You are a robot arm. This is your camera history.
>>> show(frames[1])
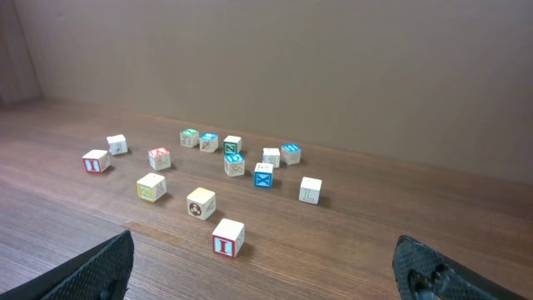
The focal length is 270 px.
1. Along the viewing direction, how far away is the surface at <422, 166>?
about 56.1 centimeters
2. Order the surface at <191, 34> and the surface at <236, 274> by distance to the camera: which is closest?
the surface at <236, 274>
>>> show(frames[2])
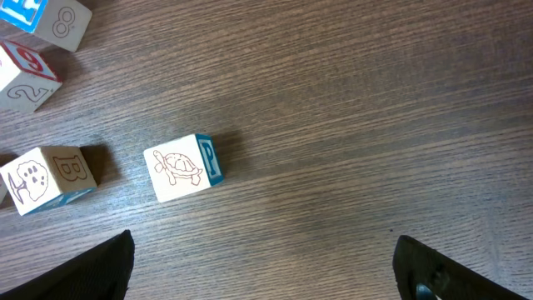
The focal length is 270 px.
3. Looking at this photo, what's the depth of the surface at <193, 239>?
about 17.3 centimeters
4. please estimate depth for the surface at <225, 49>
about 17.1 centimeters
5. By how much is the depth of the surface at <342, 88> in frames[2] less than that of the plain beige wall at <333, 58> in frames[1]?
38.7 centimeters
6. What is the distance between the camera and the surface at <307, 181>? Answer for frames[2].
about 16.6 centimeters
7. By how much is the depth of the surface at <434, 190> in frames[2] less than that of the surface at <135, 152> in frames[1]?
40.0 centimeters
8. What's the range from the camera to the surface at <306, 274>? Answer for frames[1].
about 30.6 centimeters
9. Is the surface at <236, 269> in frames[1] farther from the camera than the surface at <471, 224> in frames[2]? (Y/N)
Y
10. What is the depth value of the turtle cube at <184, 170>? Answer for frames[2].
about 14.2 centimeters
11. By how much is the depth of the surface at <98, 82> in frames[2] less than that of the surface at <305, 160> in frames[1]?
38.2 centimeters
